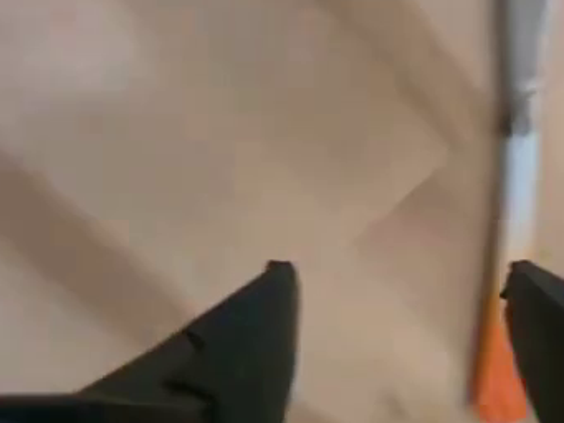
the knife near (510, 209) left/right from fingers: 35 millimeters right
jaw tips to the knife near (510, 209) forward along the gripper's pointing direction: 61 millimeters
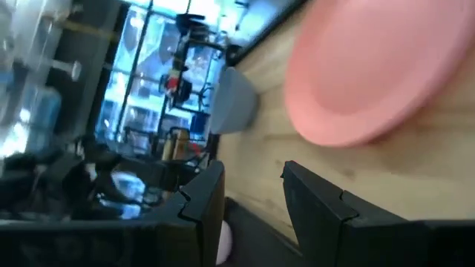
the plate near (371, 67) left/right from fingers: 132 millimeters right
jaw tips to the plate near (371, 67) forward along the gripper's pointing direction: 167 millimeters
